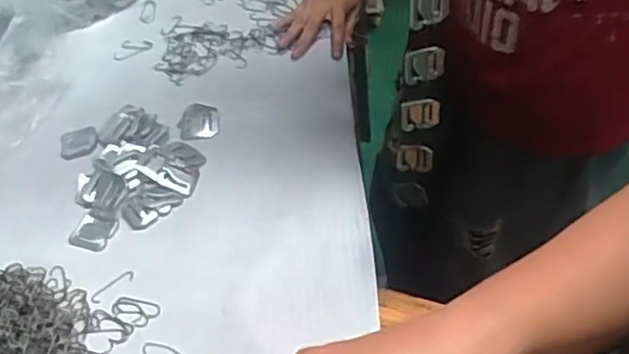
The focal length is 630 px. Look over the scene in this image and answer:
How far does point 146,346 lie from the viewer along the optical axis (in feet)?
1.715

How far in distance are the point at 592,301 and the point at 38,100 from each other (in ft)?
2.120

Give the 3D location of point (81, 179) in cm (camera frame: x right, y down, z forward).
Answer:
(-24.2, 0.2, 64.7)

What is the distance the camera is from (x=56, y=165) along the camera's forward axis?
676mm

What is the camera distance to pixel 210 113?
711 mm

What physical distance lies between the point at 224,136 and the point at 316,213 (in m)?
0.157

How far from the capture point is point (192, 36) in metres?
0.817

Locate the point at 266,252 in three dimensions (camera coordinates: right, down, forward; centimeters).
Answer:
(-4.4, 6.9, 57.2)

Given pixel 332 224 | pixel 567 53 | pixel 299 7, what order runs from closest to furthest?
pixel 332 224
pixel 567 53
pixel 299 7

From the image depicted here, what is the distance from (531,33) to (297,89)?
0.859ft

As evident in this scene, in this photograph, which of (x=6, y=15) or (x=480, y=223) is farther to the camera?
(x=480, y=223)

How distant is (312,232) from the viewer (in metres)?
0.584

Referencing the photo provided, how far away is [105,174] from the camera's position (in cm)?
64.1

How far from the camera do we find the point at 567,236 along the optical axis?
33.7cm

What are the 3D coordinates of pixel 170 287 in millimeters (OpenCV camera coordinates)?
(-128, 98, 557)

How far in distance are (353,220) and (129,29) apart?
0.446 meters

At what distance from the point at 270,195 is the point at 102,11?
0.428 meters

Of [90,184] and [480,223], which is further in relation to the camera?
[480,223]

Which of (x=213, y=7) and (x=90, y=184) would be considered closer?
(x=90, y=184)

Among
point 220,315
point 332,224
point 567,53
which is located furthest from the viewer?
point 567,53

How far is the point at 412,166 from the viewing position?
0.747 m

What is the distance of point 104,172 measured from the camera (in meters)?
0.641

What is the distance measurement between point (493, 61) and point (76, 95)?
484mm
